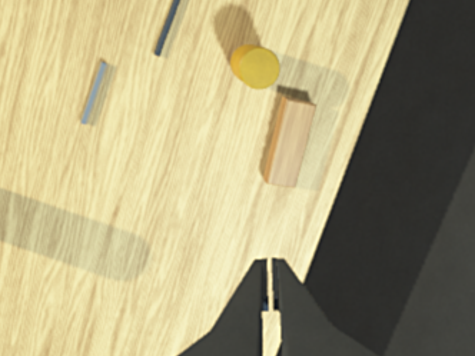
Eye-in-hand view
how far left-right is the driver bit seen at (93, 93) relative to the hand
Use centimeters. Left 14 cm.
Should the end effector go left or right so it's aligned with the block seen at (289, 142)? Right.
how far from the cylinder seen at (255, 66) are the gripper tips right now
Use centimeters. 26 cm.
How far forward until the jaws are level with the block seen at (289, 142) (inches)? 11 in.
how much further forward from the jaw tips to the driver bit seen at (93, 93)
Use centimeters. 27 cm.
